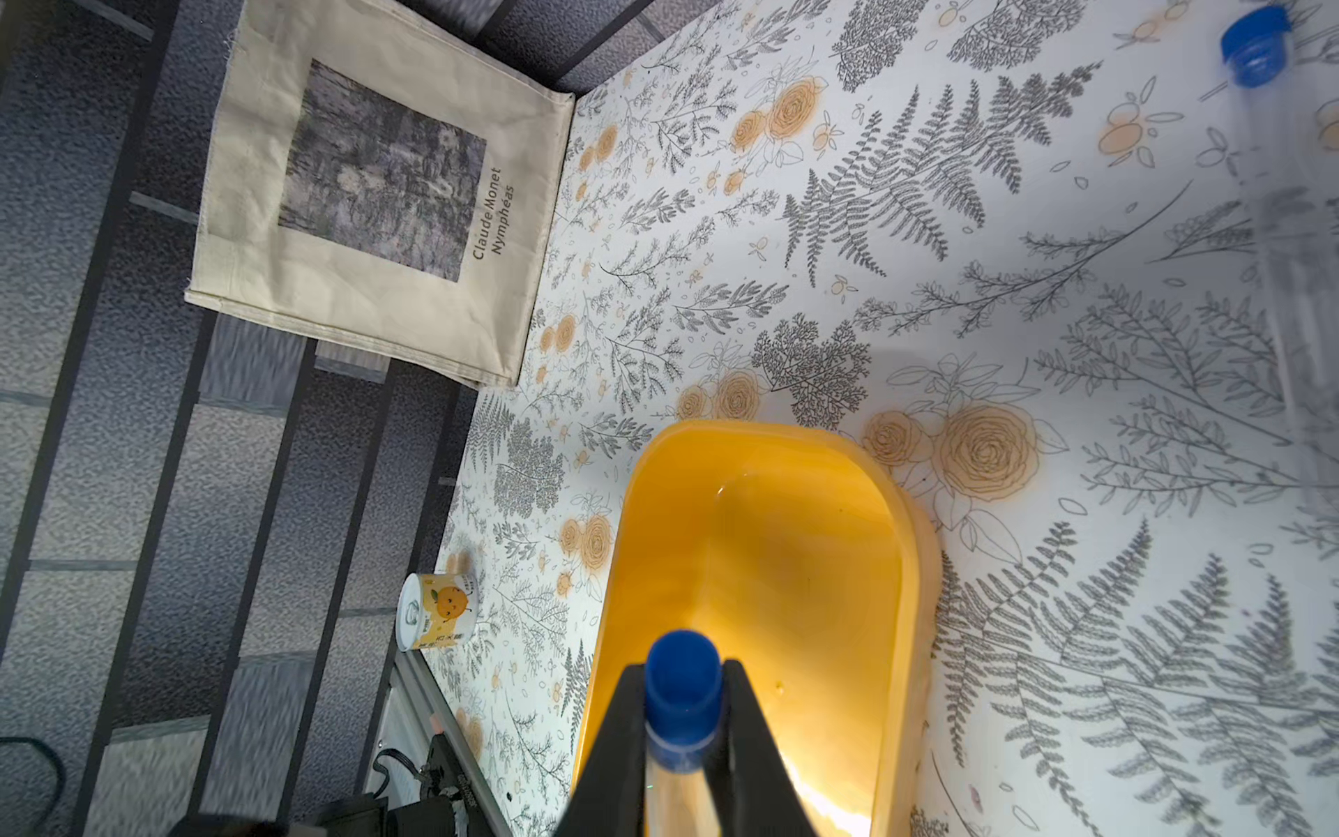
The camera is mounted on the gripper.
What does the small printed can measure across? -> 8.4 centimeters
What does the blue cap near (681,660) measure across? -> 1.3 centimeters
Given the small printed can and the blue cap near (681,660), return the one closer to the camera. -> the blue cap
